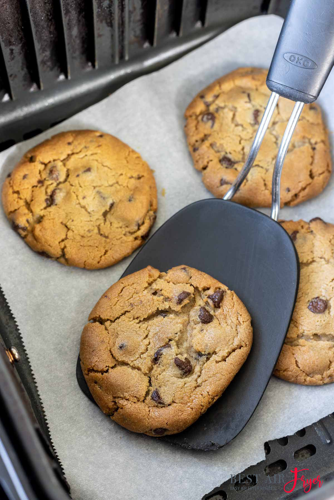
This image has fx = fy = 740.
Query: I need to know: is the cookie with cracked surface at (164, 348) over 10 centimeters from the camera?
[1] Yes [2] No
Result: [1]
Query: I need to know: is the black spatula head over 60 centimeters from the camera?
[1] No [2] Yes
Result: [1]
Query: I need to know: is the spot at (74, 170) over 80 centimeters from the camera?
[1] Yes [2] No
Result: [2]
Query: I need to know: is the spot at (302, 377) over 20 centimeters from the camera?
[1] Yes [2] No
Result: [1]
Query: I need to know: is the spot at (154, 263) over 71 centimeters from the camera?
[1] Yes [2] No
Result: [2]
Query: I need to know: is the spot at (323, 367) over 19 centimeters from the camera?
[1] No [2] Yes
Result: [2]
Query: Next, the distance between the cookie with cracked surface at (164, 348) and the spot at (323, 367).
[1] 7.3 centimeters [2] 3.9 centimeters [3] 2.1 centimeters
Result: [1]
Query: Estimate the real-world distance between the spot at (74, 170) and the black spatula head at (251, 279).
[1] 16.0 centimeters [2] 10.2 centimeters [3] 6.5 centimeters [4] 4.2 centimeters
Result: [2]
